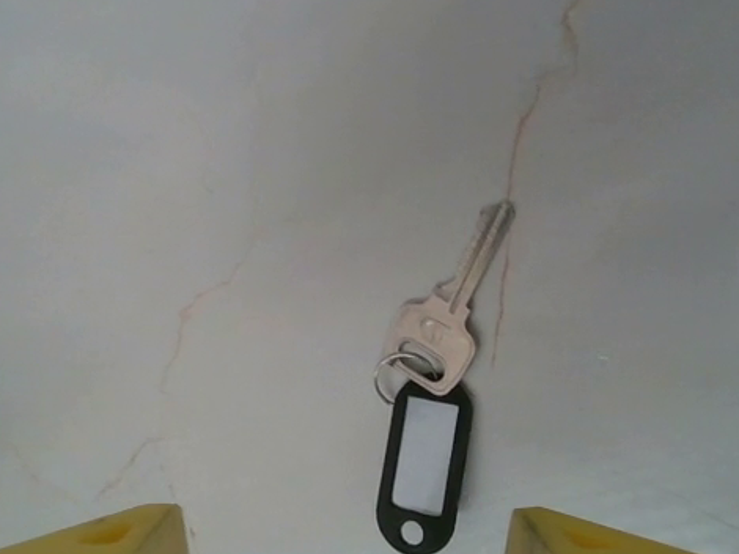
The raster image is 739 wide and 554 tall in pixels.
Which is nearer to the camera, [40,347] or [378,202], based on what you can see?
[378,202]

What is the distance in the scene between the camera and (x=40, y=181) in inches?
8.99

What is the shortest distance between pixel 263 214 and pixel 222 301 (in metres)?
0.031

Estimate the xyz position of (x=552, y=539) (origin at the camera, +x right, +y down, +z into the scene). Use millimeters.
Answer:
(23, 33, 78)

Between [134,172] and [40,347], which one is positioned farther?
[40,347]

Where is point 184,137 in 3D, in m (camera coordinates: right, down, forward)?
(-0.060, -0.045, 0.200)

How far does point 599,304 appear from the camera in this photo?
15.2 cm

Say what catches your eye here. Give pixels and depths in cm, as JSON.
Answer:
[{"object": "black tag", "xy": [425, 466], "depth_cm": 16.3}, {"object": "key", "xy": [444, 315], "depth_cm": 16.6}]

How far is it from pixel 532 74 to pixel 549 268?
4.8 centimetres

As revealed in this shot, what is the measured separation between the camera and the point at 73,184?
22.1 cm

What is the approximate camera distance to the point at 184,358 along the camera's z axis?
0.204m

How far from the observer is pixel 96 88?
0.215 m

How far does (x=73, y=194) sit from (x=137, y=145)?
0.035m

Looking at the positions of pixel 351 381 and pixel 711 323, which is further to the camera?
pixel 351 381

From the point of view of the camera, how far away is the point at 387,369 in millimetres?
174

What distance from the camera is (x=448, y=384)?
0.541ft

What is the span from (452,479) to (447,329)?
0.128ft

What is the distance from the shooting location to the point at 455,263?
0.542 ft
